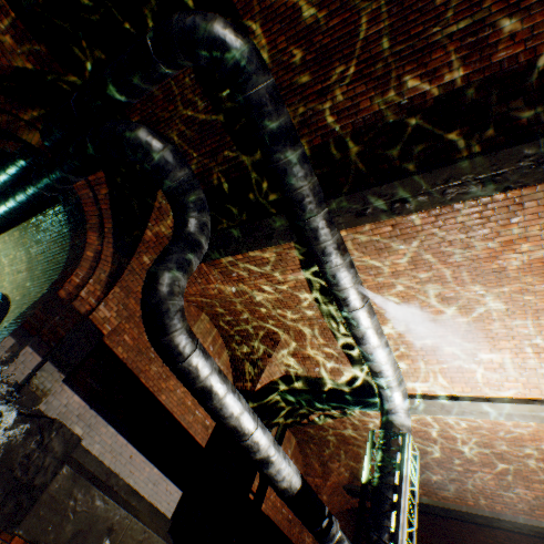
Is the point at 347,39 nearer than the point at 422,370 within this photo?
Yes

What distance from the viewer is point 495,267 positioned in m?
5.89

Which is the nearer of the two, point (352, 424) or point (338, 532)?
point (338, 532)

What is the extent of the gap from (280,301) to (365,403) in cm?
322

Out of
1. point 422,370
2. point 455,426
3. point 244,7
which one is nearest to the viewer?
point 244,7

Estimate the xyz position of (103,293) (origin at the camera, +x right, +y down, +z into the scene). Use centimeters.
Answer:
(-337, 42, 681)

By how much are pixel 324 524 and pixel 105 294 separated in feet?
21.8

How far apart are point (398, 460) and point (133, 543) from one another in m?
4.84

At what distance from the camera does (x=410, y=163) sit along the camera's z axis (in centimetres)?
500

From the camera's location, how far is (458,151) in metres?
4.72

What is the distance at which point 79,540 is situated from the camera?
3814 mm

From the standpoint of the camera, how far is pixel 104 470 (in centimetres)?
634

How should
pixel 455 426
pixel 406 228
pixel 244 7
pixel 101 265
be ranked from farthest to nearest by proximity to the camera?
pixel 455 426, pixel 101 265, pixel 406 228, pixel 244 7

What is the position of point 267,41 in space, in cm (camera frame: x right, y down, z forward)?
(-8, -318, 486)

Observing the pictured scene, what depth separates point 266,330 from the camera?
894 cm

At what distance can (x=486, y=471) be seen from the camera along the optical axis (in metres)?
9.47

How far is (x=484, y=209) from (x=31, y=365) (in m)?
7.31

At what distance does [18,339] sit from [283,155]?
205 inches

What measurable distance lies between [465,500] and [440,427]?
3182mm

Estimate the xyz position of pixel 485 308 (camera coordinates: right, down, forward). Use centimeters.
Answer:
(368, 63, 646)

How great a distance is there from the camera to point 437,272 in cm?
626

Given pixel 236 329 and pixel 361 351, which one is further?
pixel 236 329

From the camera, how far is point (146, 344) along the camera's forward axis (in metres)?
7.65
